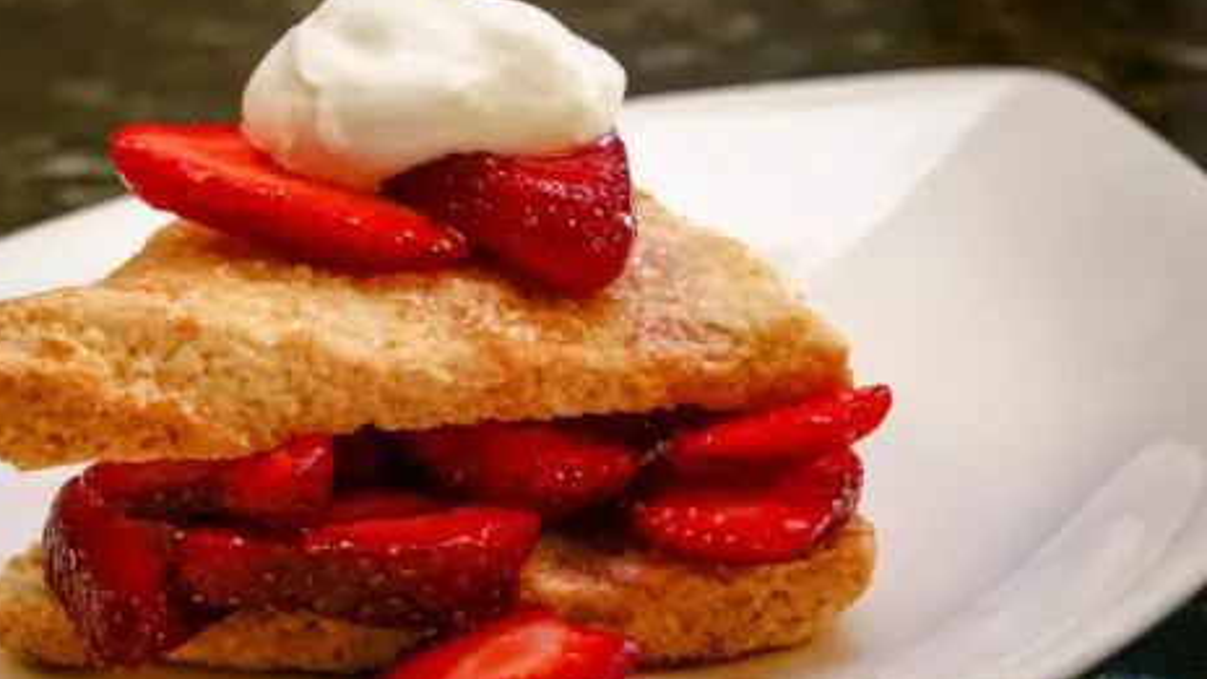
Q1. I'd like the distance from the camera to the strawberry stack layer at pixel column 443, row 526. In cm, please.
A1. 35.3 cm

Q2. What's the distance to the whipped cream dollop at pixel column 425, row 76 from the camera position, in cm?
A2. 37.0 cm

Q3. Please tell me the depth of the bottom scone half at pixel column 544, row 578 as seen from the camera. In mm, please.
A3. 361 mm

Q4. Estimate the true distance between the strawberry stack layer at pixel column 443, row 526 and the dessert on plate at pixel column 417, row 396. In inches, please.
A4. 0.6 in

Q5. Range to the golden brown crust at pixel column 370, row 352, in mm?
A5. 355 mm

